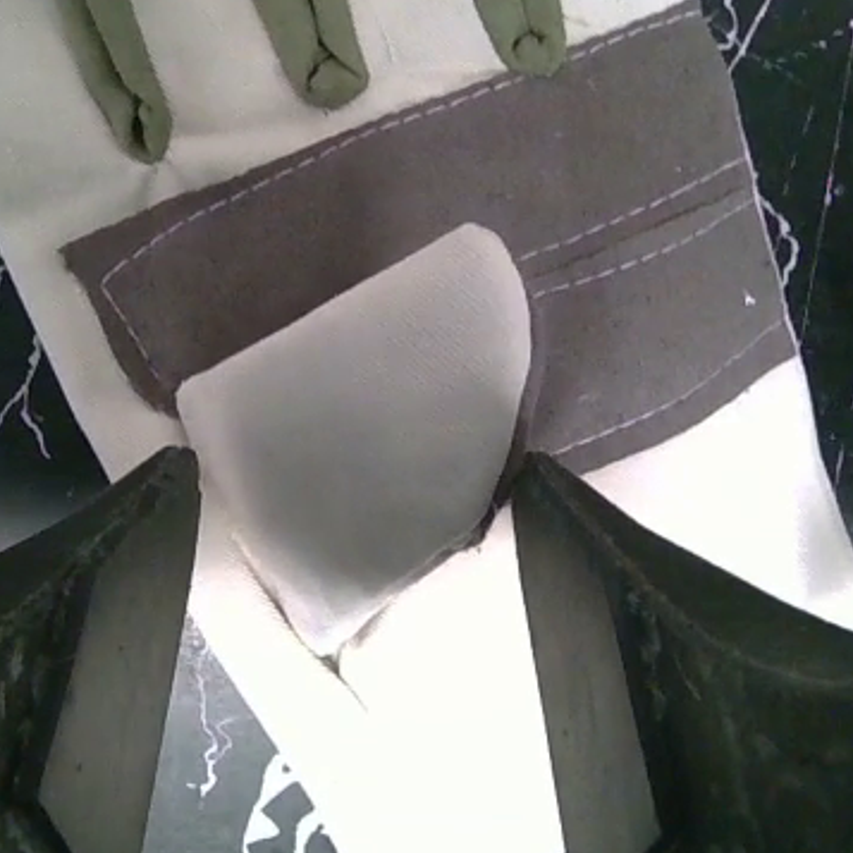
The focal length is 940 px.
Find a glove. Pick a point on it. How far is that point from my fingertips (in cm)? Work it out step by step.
Where the fingertips would meet: at (354, 472), depth: about 14.9 cm
Glove: at (524, 96), depth: about 17.8 cm
Forward = object depth - fingertip depth = 17.8 - 14.9 = 2.9 cm
Right of the fingertips: about 3.2 cm
Down from the fingertips: about -6.8 cm
Total distance = sqrt(forward^2 + right^2 + down^2) = sqrt(2.9^2 + 3.2^2 + (-6.8)^2) = 8.1 cm
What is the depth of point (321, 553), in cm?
17.5
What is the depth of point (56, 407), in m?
0.17
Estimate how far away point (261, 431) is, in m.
0.17
